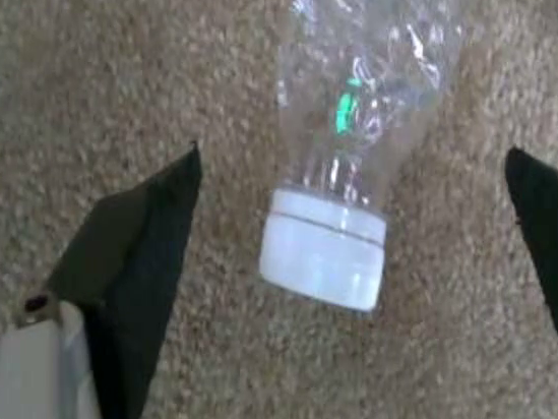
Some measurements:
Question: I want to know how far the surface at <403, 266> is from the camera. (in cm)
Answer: Approximately 15.6 centimetres.

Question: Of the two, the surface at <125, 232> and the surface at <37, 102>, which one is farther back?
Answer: The surface at <37, 102>.

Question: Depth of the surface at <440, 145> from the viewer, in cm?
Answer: Approximately 16.0 centimetres.

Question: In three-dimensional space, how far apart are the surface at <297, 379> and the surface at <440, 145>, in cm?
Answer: Approximately 7.4 centimetres.

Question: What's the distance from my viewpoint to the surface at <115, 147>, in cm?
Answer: Approximately 15.8 centimetres.

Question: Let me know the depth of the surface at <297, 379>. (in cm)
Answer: Approximately 15.2 centimetres.

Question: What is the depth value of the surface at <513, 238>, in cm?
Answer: Approximately 15.8 centimetres.

